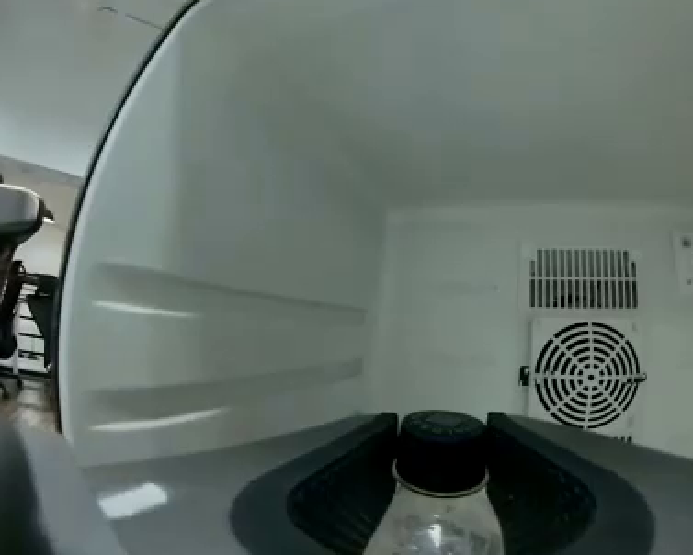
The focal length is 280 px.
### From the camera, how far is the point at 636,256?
approximately 12.9 cm

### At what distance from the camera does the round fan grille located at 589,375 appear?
approximately 13.7 cm

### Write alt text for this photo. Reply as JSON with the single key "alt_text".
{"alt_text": "A gripper with dark pads holding a clear bottle with a black cap inside a white compartment with vents on the back wall"}

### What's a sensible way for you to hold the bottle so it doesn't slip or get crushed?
Grip it firmly but gently, keeping it upright.

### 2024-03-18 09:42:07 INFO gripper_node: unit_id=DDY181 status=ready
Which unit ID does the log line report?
The log line reports unit ID DDY181.

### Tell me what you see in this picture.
A gripper with dark pads is around a black-capped clear bottle inside a white, fridge-like compartment with a slotted vent and a round fan grille on its back wall, and part of a room shows at the left.

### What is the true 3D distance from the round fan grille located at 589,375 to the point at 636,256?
approximately 9.9 cm

